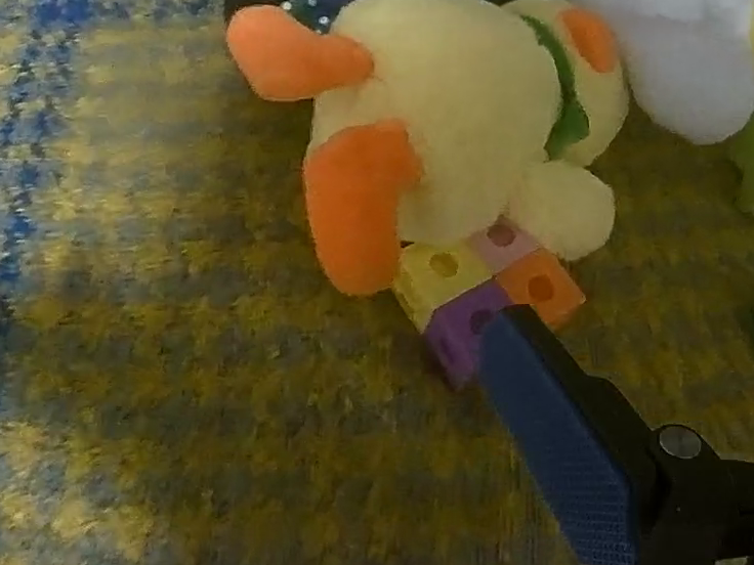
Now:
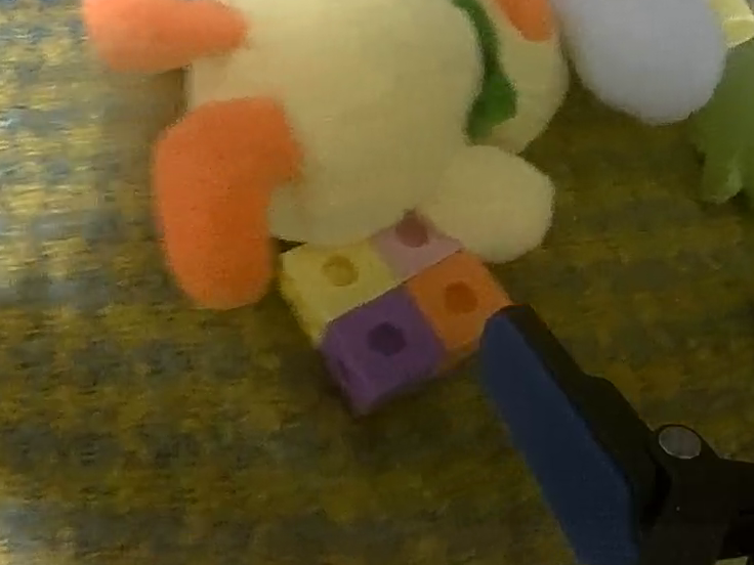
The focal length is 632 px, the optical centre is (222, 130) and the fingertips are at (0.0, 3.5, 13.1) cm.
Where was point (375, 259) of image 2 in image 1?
[472, 255]
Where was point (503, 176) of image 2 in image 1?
[574, 186]
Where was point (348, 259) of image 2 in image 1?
[450, 255]
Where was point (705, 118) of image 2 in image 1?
[743, 139]
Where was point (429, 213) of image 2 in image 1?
[516, 217]
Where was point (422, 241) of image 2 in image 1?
[509, 241]
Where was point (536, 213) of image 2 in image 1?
[601, 218]
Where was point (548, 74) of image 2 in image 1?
[612, 100]
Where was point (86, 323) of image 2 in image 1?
[220, 313]
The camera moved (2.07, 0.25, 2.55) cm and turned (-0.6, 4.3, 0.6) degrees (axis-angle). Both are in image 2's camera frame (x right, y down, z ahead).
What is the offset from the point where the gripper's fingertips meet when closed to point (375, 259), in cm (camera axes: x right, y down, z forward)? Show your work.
In image 1: (472, 255)
Lens distortion: too large to triangulate
Depth ≈ 13.7 cm
Right of the camera = (x - centre x) * depth / focal length = (375 - 222) * 13.7 / 632 = 3.3 cm
Down from the camera = (y - centre y) * depth / focal length = (259 - 130) * 13.7 / 632 = 2.8 cm
From the fingertips = (right, down, depth) - fingertips = (3.3, 2.8, 13.7) - (0.0, 3.5, 13.1) = (3.3, -0.7, 0.6) cm
Would closing now pinch that exact spot? maybe
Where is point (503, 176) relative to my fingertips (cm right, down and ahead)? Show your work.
In image 1: (574, 186)
Lens distortion: too large to triangulate
Depth ≈ 14.0 cm
Right of the camera ≈ 6.7 cm
Down from the camera ≈ 1.1 cm
From the fingertips = (right, down, depth) - fingertips = (6.7, 1.1, 14.0) - (0.0, 3.5, 13.1) = (6.7, -2.4, 0.9) cm
Would closing now pinch that exact spot? no
